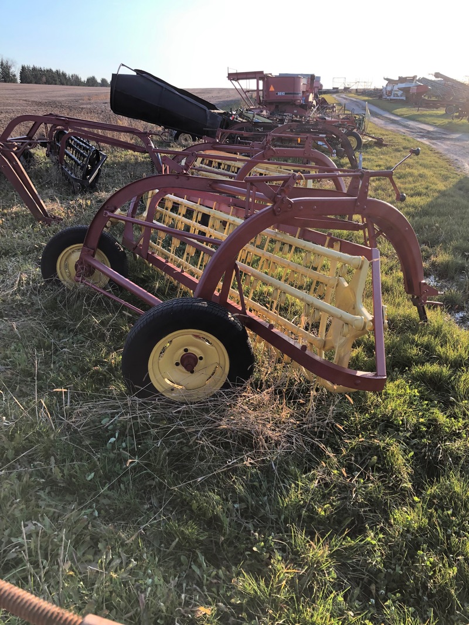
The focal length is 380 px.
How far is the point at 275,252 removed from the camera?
3199 mm

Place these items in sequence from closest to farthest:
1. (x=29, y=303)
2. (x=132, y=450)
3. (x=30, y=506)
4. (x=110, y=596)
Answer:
(x=110, y=596) < (x=30, y=506) < (x=132, y=450) < (x=29, y=303)

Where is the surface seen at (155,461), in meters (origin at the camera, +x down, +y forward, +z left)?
(0.82, 2.09, 0.44)

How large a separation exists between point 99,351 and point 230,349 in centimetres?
127

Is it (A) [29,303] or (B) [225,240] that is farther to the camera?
(A) [29,303]

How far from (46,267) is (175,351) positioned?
6.87ft

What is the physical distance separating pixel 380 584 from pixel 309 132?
11.3 m

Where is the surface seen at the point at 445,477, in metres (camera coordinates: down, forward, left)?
(0.93, 2.14, -1.19)

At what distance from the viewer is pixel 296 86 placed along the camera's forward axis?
14.2m

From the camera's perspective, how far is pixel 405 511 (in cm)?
195

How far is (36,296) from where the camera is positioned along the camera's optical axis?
3.69 m

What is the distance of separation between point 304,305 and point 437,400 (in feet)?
3.83

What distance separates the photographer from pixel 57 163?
7766mm

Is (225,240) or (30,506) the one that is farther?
(225,240)

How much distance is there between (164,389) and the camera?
2.33 meters

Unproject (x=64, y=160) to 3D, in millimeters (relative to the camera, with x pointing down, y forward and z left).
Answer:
(-2863, 7117, 3199)

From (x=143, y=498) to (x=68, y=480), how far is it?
401mm

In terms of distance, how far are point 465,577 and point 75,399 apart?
7.58 ft

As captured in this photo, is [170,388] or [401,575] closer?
[401,575]

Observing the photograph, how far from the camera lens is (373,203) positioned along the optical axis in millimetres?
2611

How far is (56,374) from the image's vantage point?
2.73m

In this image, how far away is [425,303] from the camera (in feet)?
10.9

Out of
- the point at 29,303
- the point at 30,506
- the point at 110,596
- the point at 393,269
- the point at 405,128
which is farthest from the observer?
the point at 405,128
